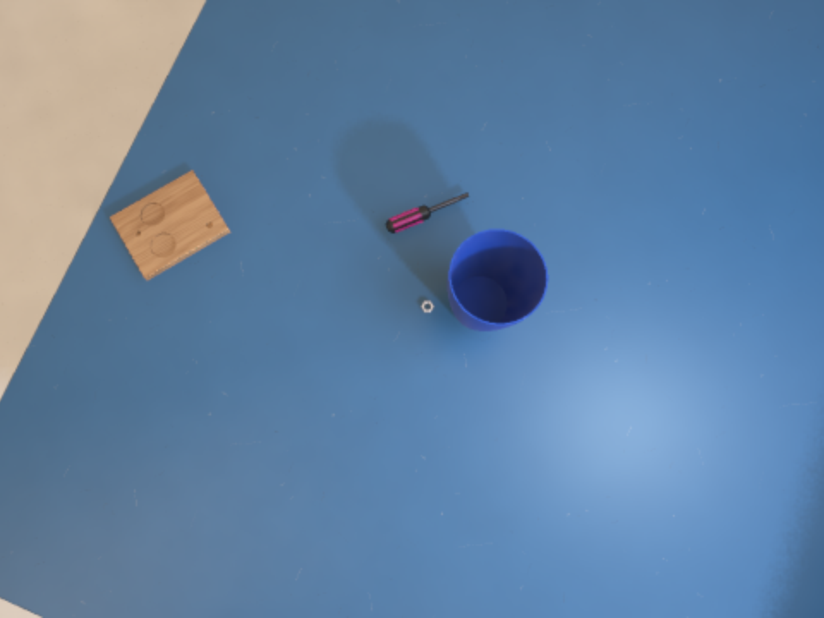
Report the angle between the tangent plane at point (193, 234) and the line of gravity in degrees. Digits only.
90
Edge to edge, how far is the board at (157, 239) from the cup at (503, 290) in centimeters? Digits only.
21.3
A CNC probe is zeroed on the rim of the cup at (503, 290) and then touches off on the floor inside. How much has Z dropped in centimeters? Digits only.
10.0
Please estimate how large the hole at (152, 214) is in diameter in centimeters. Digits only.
2.3
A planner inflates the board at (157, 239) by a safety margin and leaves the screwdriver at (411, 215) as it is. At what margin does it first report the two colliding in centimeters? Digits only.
14.6
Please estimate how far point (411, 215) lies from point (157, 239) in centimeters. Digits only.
23.9
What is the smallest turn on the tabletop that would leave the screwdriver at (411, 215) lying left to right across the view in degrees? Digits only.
24
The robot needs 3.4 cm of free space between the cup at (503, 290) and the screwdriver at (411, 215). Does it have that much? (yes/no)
yes
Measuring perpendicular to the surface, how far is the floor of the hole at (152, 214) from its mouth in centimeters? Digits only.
0.5
